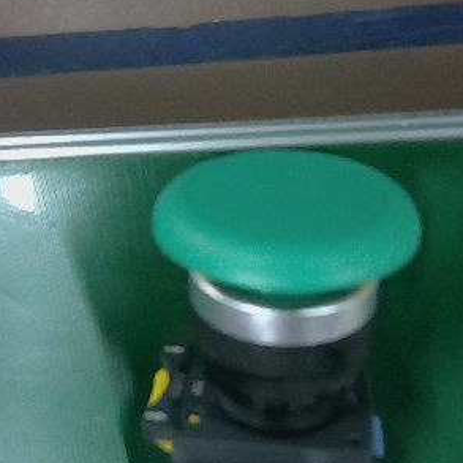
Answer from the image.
- How much does the green button seen at x=275, y=223 measure along its longest side, in mm?
- about 44 mm
- Work out how far the green button seen at x=275, y=223 is from the camera's viewpoint. I need it in mm.
- about 118 mm
